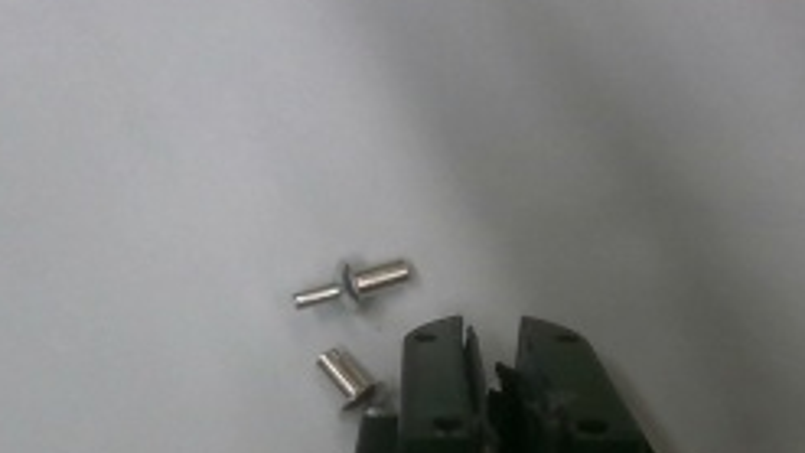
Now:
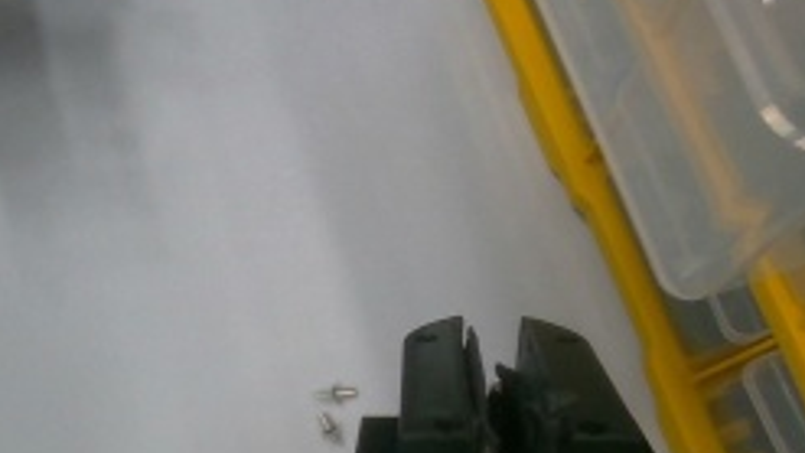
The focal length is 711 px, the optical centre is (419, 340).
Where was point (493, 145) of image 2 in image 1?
out of view
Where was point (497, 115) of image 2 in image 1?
out of view
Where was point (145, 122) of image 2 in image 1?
out of view
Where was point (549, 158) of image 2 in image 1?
out of view
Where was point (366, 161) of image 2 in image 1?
out of view
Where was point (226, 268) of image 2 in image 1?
out of view
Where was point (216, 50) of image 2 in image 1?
out of view
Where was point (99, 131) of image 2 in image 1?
out of view
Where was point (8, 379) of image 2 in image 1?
out of view
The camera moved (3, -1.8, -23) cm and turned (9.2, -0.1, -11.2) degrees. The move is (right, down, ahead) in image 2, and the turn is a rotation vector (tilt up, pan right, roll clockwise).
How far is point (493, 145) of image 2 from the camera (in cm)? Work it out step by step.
In image 1: out of view, so can't triangulate
Depth ≈ 38.9 cm
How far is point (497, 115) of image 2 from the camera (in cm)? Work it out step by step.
In image 1: out of view, so can't triangulate
Depth ≈ 39.3 cm
